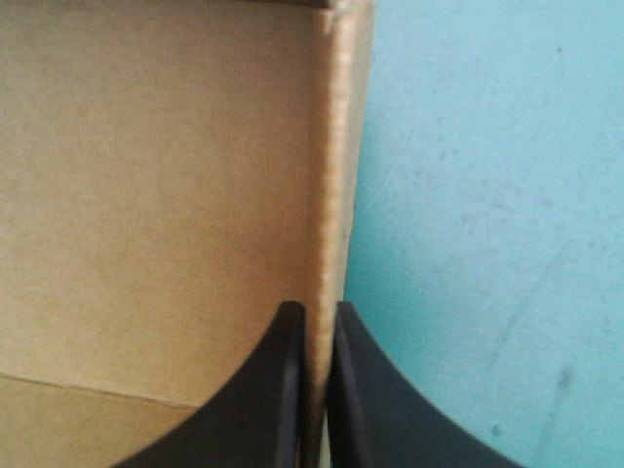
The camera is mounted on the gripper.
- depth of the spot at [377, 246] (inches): 9
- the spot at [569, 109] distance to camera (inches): 9
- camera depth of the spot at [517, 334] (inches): 8
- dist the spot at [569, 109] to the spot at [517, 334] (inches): 4
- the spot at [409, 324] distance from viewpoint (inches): 9
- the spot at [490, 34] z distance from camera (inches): 9
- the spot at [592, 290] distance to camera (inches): 8
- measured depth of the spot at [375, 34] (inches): 9
